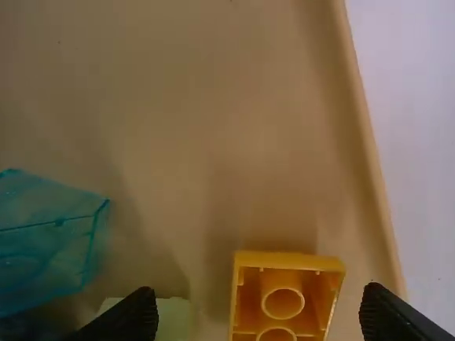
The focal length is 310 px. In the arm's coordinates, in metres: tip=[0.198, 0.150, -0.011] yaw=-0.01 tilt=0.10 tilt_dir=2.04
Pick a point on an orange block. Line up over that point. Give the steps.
Orange block: at (279, 334)
Going straight down, the gripper lands at: (259, 302)
Gap right in the image: about 0.006 m
Gap up in the image: about -0.014 m
Image right, in the arm's axes = (cos(yaw), sin(yaw)) = (cos(-0.01), sin(-0.01)) = (1.000, -0.010)
Image up, in the arm's axes = (-sin(yaw), cos(yaw)) = (0.010, 1.000)
Move = gap right * image right + gap up * image up = 0.006 * (1.000, -0.010) + (-0.014) * (0.010, 1.000) = (0.006, -0.014) m
New position = tip + move = (0.198, 0.150) + (0.006, -0.014) = (0.204, 0.136) m
Length of the move = sqrt(0.006^2 + (-0.014)^2) = 0.015 m
Lined up to begin with (within 0.02 m)? 0.015 < 0.02, so yes
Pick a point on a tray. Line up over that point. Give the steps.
Tray: at (252, 141)
Going straight down, the gripper lands at: (259, 302)
Gap right in the image: about -0.002 m
Gap up in the image: about 0.047 m
Image right, in the arm's axes = (cos(yaw), sin(yaw)) = (cos(-0.01), sin(-0.01)) = (1.000, -0.010)
Image up, in the arm's axes = (-sin(yaw), cos(yaw)) = (0.010, 1.000)
Move = gap right * image right + gap up * image up = -0.002 * (1.000, -0.010) + 0.047 * (0.010, 1.000) = (-0.002, 0.047) m
New position = tip + move = (0.198, 0.150) + (-0.002, 0.047) = (0.196, 0.197) m
Length of the move = sqrt((-0.002)^2 + 0.047^2) = 0.047 m
Lined up to begin with (within 0.02 m)? 0.047 >= 0.02, so no
